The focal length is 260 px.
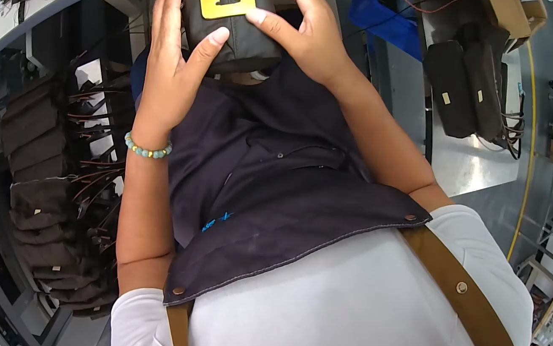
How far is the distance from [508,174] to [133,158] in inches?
44.08

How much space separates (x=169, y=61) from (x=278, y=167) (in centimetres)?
24.1

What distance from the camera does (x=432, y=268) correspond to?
17.9cm

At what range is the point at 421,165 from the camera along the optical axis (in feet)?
1.085

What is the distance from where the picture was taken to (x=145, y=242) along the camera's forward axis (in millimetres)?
289

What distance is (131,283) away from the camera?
0.267 meters

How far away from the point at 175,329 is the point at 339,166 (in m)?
0.324

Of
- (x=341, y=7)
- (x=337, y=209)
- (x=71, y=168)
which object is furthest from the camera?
(x=341, y=7)

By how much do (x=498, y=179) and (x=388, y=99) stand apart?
0.660 metres

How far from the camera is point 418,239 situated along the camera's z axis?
0.660 ft

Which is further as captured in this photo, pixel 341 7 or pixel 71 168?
pixel 341 7

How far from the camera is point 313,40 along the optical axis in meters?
0.217

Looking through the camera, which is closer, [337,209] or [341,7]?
[337,209]

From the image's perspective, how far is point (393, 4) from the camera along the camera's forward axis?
0.733 meters

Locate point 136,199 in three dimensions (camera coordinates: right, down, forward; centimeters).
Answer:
(-16.2, 2.9, 26.9)

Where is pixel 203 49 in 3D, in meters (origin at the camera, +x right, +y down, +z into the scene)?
(-0.062, -0.110, 0.204)

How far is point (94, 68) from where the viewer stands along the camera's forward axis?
505mm

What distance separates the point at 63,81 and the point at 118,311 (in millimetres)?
534

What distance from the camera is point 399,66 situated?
1162mm

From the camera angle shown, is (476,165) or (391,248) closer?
(391,248)

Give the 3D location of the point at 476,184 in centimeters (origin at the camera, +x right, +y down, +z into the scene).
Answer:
(64.5, 2.3, 65.5)

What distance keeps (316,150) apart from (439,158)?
40.5 cm

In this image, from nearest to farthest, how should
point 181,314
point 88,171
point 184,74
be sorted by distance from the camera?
point 181,314 < point 184,74 < point 88,171
